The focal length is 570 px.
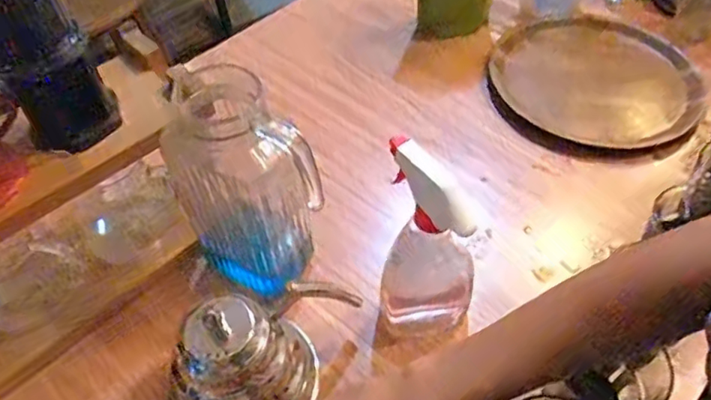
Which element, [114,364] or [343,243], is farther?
[343,243]

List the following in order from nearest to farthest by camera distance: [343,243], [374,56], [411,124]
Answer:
[343,243], [411,124], [374,56]

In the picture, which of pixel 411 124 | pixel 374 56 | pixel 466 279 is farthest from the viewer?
pixel 374 56

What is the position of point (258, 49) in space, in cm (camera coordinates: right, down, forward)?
(-15.8, -24.5, 92.7)

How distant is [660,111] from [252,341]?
678mm

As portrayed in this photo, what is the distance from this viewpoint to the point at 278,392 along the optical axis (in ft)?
1.683

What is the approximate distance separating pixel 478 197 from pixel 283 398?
13.79 inches

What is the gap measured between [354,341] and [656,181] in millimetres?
426

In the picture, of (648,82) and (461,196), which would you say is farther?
(648,82)

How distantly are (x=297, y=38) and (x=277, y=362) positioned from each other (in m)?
0.612

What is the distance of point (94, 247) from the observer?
61.0cm

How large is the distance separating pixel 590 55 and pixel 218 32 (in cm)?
195.5

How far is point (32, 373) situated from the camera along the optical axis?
0.579 metres

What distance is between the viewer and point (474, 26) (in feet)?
3.032

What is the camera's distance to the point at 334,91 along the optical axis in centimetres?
85.7

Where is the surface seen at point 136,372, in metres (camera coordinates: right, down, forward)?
(-0.228, 0.181, 0.594)

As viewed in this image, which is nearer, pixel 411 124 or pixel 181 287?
pixel 181 287

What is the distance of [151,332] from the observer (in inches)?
24.20

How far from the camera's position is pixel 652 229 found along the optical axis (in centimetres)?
55.5

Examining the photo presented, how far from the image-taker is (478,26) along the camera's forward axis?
0.930 meters

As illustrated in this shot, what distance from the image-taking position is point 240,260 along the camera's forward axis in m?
0.596

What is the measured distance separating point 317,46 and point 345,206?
0.352 m

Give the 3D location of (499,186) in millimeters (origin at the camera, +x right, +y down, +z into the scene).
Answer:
(186, -18, 733)
